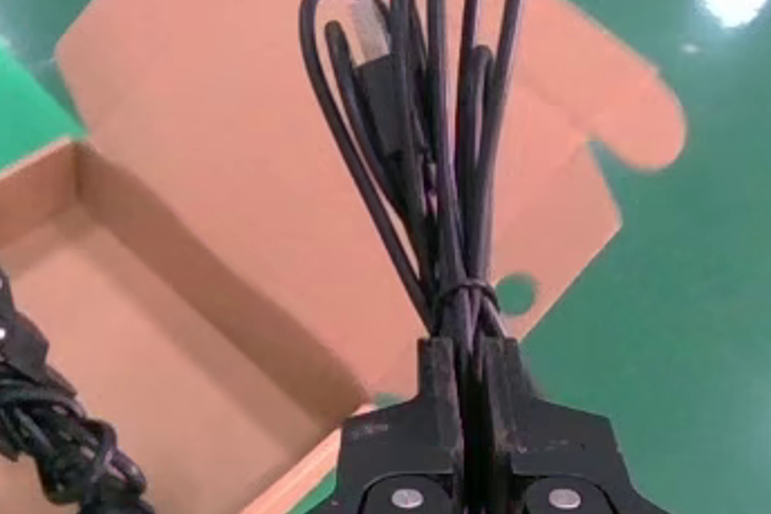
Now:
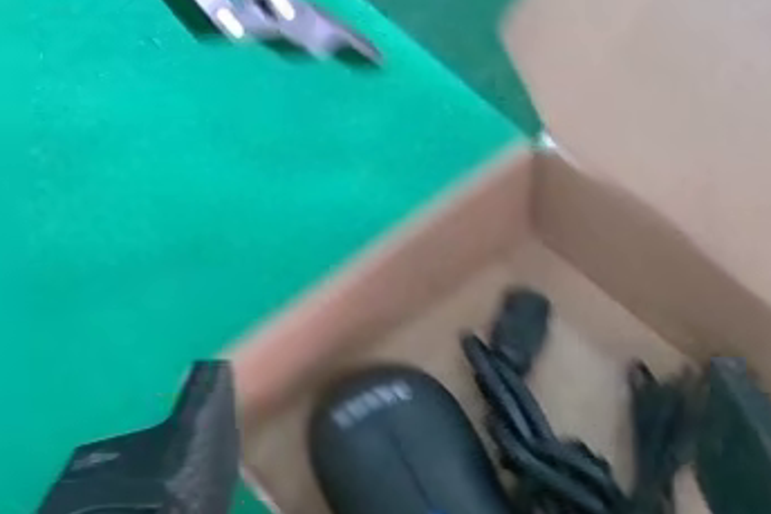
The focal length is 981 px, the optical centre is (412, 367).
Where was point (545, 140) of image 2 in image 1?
[87, 137]
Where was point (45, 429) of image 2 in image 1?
out of view
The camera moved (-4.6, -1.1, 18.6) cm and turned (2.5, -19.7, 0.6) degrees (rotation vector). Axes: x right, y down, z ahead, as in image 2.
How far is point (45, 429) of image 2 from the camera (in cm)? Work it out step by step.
In image 1: out of view, so can't triangulate
Depth ~ 40.6 cm
